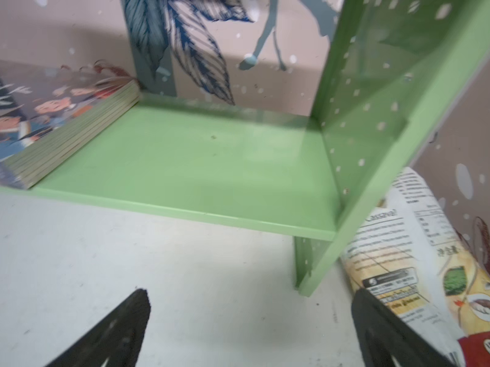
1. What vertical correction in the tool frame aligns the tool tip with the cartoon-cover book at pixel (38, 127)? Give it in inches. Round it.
Up: 2 in.
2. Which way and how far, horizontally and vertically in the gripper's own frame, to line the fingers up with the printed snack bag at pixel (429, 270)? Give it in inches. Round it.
Right: 8 in / down: 4 in.
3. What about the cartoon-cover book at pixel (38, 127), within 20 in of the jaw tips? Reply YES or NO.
YES.
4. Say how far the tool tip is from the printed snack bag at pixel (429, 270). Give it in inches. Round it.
10 in.
